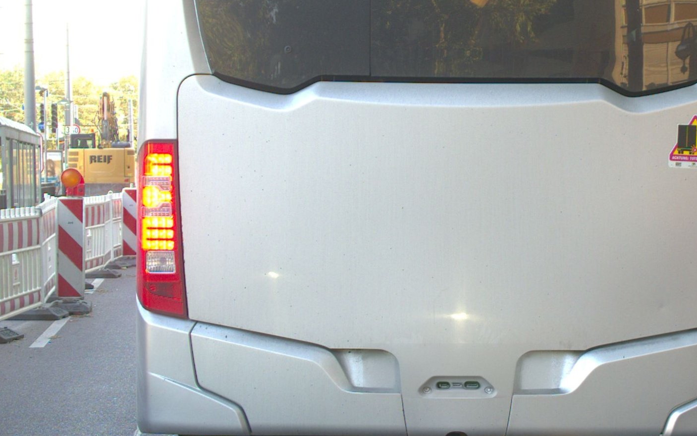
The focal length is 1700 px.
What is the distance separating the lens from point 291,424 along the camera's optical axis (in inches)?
256

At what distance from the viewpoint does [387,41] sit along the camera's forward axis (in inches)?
253

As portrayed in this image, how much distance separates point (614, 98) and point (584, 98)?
17 cm

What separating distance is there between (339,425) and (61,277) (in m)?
11.4

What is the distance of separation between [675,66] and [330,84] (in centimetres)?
132

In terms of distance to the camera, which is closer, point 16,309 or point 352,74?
point 352,74

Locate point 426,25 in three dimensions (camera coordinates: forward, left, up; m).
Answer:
(6.42, -0.30, 0.73)

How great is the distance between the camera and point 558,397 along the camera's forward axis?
21.3 ft

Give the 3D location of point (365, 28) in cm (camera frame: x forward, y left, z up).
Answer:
(641, -6, 71)

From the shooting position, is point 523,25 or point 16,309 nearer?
point 523,25

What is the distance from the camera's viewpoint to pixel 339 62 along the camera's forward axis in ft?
21.2

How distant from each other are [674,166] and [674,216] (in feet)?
0.62

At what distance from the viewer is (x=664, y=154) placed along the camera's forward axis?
6461 mm

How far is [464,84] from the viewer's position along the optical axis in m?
6.43

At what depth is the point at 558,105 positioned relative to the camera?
647cm

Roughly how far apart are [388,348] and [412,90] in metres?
0.98

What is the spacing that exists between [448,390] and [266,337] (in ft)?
2.36

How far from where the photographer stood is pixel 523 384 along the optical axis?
647 cm

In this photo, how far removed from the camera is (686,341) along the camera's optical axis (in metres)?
6.47

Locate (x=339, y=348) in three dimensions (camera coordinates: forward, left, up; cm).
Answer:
(650, 3, -49)

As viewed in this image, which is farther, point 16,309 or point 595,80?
point 16,309
